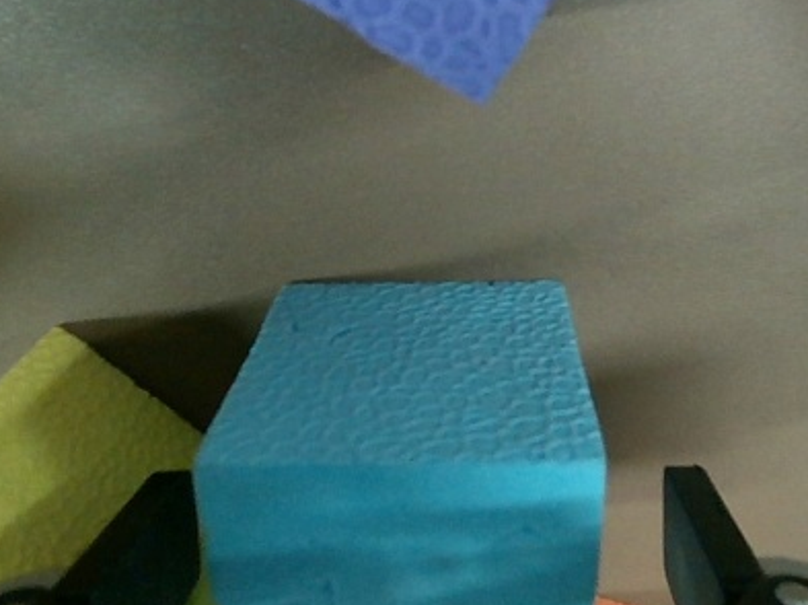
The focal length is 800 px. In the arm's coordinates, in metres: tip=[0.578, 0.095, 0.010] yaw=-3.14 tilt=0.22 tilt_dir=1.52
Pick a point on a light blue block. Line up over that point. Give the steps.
Light blue block: at (404, 464)
Going straight down, the gripper lands at: (430, 480)
Error right in the image ≈ 0.000 m
Error up in the image ≈ 0.037 m
Image right, in the arm's axes = (cos(yaw), sin(yaw)) = (cos(-3.14), sin(-3.14)) = (-1.000, -0.002)
Image up, in the arm's axes = (-sin(yaw), cos(yaw)) = (0.002, -1.000)
Move = error right · image right + error up · image up = 0.000 · (-1.000, -0.002) + 0.037 · (0.002, -1.000) = (0.000, -0.037) m
New position = tip + move = (0.578, 0.095) + (0.000, -0.037) = (0.578, 0.058) m
Distance to move = √(0.000² + (-0.037)²) = 0.037 m
Already lined up (within 0.02 m)? 0.037 ≥ 0.02, so no
